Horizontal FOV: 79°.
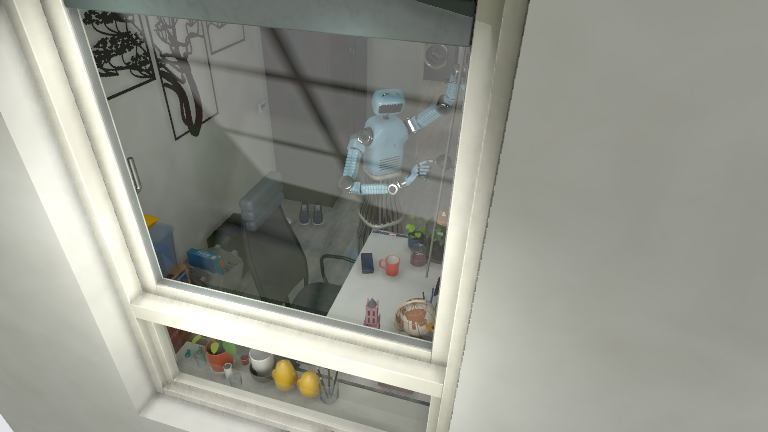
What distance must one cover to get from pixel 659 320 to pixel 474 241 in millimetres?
406

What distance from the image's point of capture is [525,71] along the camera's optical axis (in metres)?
0.753

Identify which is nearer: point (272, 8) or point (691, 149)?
point (691, 149)

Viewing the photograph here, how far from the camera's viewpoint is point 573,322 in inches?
39.34

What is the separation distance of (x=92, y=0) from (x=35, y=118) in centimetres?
36.3

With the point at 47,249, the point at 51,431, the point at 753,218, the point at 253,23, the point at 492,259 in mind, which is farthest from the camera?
the point at 51,431

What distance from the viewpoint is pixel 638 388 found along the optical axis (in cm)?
104.8

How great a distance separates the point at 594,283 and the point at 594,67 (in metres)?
0.434

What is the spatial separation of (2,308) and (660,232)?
6.884ft

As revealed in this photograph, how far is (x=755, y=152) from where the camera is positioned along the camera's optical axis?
72.3cm

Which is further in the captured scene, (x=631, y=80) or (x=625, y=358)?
(x=625, y=358)

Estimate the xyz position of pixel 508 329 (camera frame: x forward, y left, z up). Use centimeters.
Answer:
(106.2, -28.5, -26.0)

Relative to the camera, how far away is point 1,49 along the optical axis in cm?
112.1

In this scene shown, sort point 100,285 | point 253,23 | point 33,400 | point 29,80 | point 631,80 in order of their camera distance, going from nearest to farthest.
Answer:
point 631,80
point 253,23
point 29,80
point 100,285
point 33,400

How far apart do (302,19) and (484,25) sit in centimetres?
38.7

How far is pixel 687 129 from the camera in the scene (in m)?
0.732

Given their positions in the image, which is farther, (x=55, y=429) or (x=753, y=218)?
(x=55, y=429)

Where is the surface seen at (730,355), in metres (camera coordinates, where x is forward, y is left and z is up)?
(0.934, -0.698, -0.281)

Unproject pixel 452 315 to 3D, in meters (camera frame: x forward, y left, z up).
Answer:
(1.337, -0.198, -0.287)

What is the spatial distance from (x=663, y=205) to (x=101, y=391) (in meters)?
2.032

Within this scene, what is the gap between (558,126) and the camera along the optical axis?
786 mm

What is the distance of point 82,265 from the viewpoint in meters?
1.463

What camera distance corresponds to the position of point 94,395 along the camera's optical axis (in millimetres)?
1869
